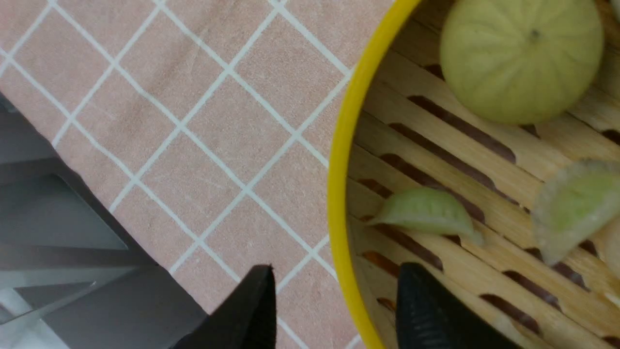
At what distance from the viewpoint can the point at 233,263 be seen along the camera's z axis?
253 mm

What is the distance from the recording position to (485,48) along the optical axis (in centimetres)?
16.8

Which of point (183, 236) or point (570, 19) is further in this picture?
point (183, 236)

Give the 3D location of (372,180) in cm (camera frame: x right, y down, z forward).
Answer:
(3.0, 0.1, 21.4)

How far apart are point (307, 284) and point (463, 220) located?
0.314 feet

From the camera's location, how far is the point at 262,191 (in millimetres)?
243

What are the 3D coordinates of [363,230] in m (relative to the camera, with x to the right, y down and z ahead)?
(0.026, 0.026, 0.218)

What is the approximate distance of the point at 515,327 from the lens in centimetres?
21.4

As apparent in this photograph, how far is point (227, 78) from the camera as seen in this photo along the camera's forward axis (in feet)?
0.765

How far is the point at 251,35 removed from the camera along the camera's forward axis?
0.743 feet

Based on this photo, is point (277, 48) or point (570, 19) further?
point (277, 48)

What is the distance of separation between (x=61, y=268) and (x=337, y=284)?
0.290 metres

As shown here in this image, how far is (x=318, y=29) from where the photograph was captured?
22.1 cm

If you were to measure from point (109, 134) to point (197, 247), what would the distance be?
83mm

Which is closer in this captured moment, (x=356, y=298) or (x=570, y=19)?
(x=570, y=19)

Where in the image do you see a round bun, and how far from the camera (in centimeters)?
(520, 58), 16.3 centimeters

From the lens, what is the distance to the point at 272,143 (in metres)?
0.236

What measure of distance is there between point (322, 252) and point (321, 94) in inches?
3.41
